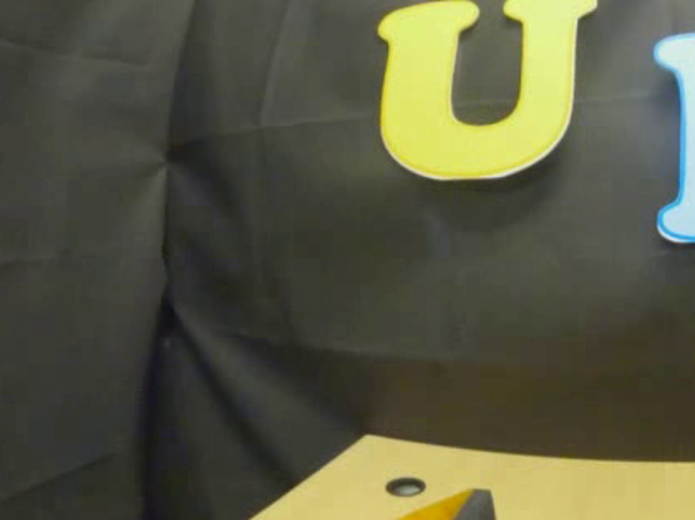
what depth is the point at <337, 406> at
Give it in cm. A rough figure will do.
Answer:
The depth is 91 cm.
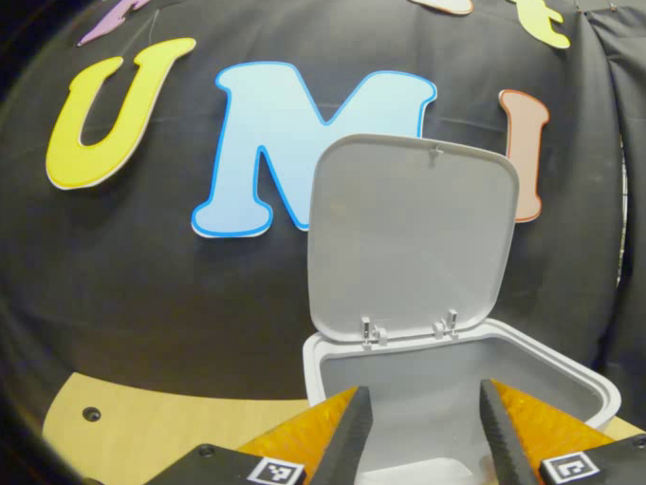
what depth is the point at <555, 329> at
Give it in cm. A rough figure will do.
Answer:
The depth is 58 cm.
